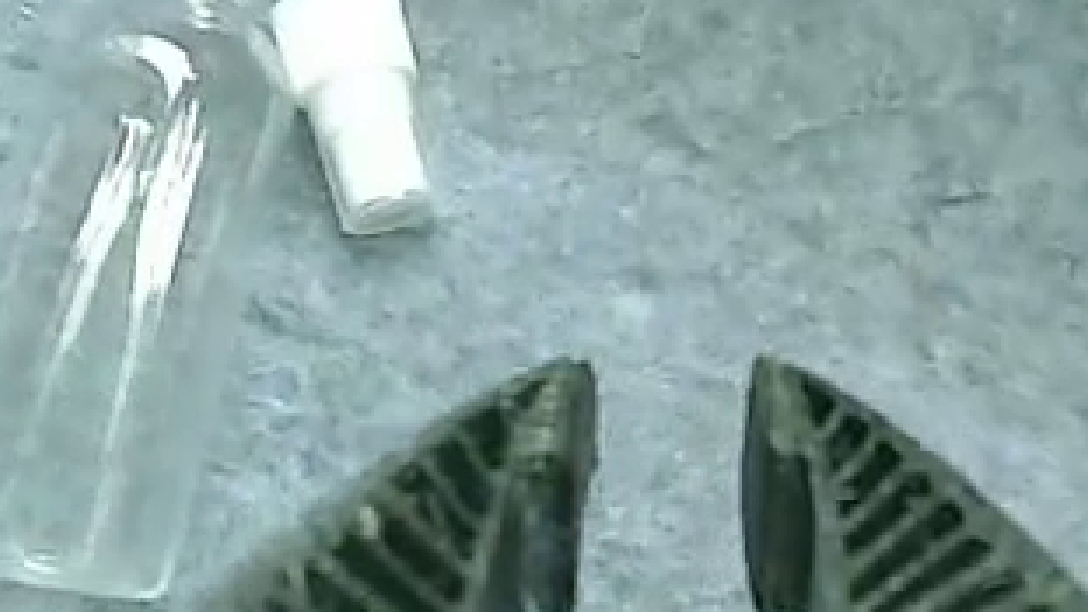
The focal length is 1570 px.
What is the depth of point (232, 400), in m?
0.271
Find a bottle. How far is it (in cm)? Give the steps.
Position in the image: (54, 473)
Edge pixels: (18, 224), (239, 290)
Size in the image = √((239 - 18)² + (290 - 224)²) = 231 px
Physical size ≈ 4.2 cm
Distance = focal length · physical size / size in the image = 1570 · 4.2 / 231 = 28.5 cm
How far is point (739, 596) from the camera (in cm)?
26.1
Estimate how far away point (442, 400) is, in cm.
27.2
